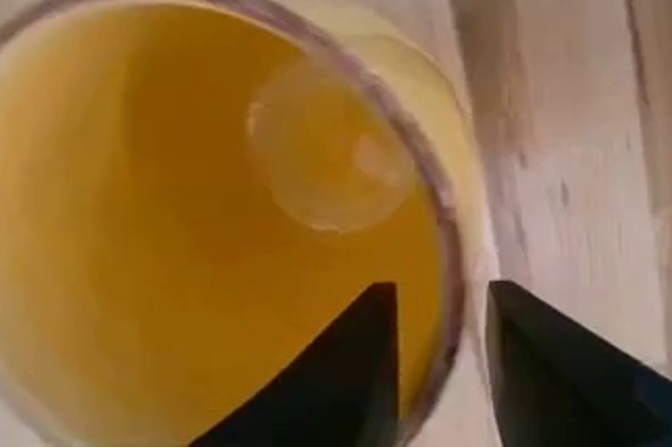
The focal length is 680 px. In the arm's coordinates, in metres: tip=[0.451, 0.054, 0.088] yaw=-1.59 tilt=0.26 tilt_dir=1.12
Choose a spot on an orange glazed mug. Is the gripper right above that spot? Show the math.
Orange glazed mug: at (209, 163)
Where the gripper would land: (496, 183)
Error right in the image ≈ -0.072 m
Error up in the image ≈ 0.009 m
Image right, in the arm's axes = (cos(yaw), sin(yaw)) = (cos(-1.59), sin(-1.59)) = (-0.019, -1.000)
Image up, in the arm's axes = (-sin(yaw), cos(yaw)) = (1.000, -0.019)
Move = error right × image right + error up × image up = -0.072 × (-0.019, -1.000) + 0.009 × (1.000, -0.019) = (0.010, 0.072) m
New position = tip + move = (0.451, 0.054) + (0.010, 0.072) = (0.461, 0.126) m
Length of the move = √(0.010² + 0.072²) = 0.073 m
Lined up (within 0.02 m)? 0.073 ≥ 0.02, so no
